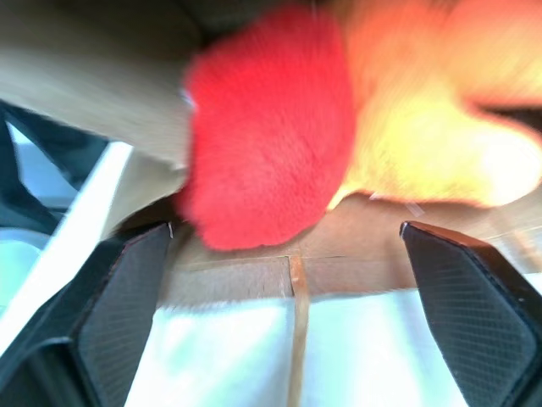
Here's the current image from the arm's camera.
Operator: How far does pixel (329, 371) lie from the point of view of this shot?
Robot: The depth is 10.7cm.
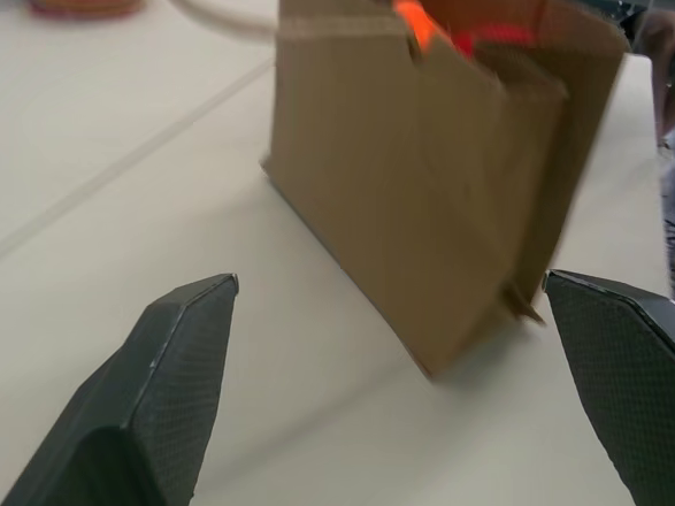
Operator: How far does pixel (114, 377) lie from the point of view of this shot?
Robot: The depth is 6.2cm.
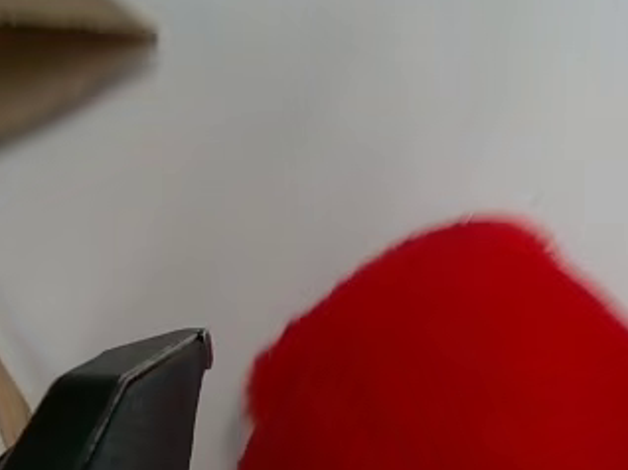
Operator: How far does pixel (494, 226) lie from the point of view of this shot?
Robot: The depth is 10.7cm.
